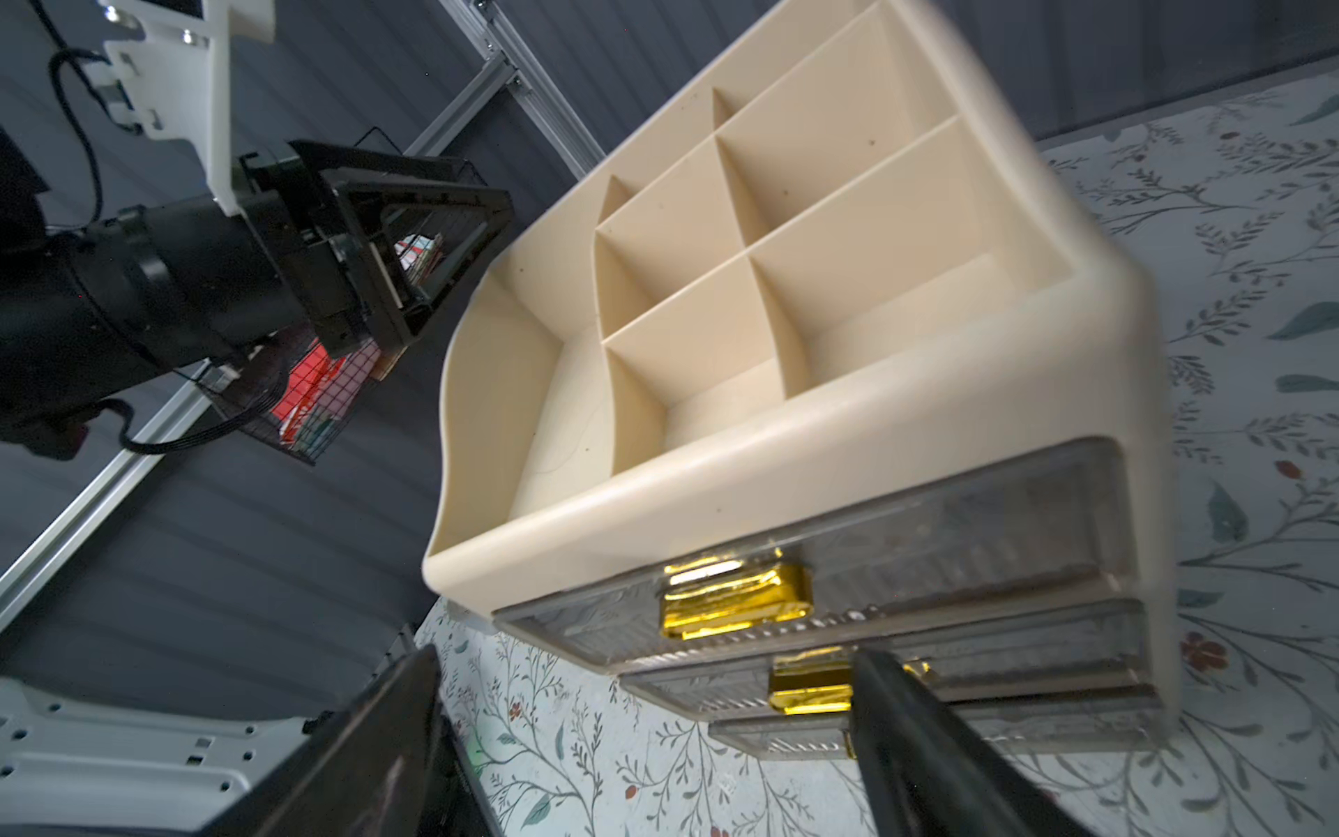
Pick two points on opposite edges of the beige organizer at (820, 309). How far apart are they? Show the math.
Real span ≈ 25.1 cm
Edge pixels: (486, 276), (1161, 372)
Span in pixels = √((1161 − 486)² + (372 − 276)²) = 682 px
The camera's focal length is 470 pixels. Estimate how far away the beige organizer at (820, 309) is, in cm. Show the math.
Depth = focal length × real span / span in pixels = 470 × 25.1 / 682 = 17.3 cm
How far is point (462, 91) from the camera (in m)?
0.695
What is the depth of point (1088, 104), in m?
0.435
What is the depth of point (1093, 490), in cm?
9.3
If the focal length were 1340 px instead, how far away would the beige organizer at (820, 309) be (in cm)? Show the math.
Depth = focal length × real span / span in pixels = 1340 × 25.1 / 682 = 49.3 cm
